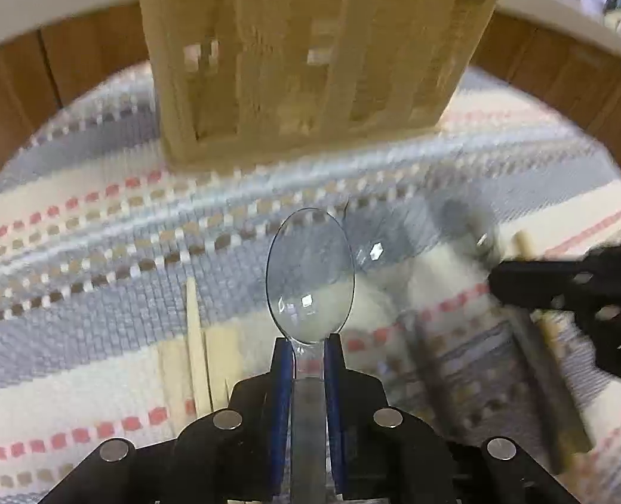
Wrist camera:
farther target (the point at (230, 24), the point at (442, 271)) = point at (442, 271)
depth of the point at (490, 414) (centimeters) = 14.9
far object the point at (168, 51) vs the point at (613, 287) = point at (168, 51)
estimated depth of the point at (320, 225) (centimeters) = 18.0
